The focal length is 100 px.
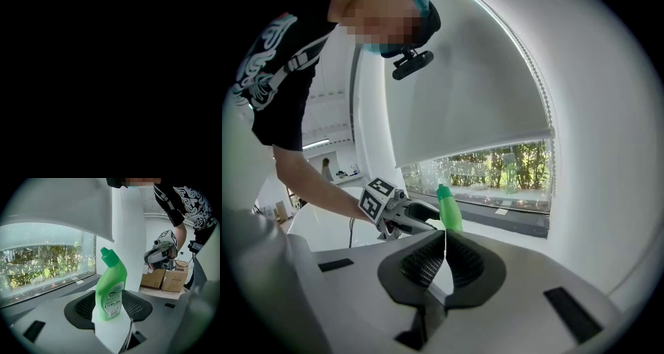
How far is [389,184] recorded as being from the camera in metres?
0.25

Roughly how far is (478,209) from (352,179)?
5.498 feet

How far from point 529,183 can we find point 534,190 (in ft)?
0.12

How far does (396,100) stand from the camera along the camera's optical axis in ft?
1.60

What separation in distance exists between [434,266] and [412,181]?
3.530 ft

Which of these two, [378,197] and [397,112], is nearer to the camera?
[378,197]

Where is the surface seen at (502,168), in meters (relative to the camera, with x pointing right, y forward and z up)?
(0.302, 0.492, 0.046)

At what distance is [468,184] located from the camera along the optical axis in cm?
68.1

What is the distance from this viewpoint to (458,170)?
706 millimetres

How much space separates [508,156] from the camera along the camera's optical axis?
0.46 meters

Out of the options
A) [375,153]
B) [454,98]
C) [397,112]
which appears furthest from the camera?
[375,153]

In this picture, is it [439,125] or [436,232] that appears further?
[439,125]

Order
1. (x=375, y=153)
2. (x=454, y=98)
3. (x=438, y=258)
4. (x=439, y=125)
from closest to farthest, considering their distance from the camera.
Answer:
1. (x=438, y=258)
2. (x=454, y=98)
3. (x=439, y=125)
4. (x=375, y=153)

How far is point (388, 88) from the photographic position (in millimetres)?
536

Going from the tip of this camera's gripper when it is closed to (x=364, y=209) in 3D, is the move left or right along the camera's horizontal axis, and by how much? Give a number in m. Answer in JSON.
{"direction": "left", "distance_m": 0.178}

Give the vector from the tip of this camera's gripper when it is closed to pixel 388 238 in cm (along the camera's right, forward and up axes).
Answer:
(-14.0, 12.6, -10.7)

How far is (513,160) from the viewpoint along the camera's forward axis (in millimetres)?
441

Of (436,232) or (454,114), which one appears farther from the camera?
(454,114)

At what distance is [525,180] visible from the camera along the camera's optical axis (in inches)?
16.37

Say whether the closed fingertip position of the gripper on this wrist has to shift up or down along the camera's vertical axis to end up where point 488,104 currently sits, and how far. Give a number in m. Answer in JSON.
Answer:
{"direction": "up", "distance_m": 0.217}

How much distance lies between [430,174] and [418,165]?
0.17m

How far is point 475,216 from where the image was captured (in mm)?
429

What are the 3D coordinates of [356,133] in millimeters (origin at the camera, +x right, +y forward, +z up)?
(-1952, 1844, 981)

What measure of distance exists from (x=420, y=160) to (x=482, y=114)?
0.31 m

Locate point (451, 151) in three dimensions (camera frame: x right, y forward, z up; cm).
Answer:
(2.2, 31.3, 8.1)

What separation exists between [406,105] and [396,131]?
20.0cm

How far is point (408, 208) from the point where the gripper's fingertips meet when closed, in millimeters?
164
